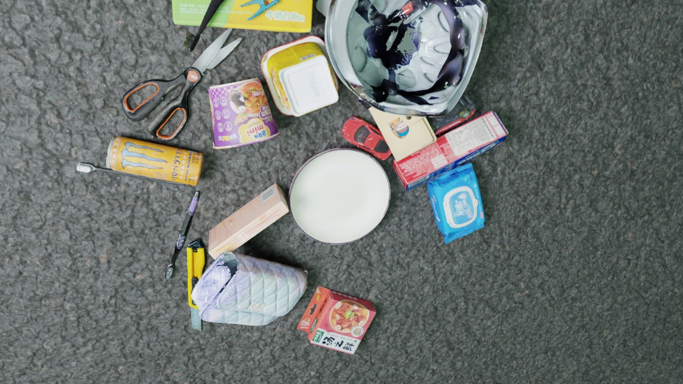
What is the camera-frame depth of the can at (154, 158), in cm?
81.9
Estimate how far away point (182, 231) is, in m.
0.894
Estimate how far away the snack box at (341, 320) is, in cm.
101.7
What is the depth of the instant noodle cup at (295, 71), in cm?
78.4
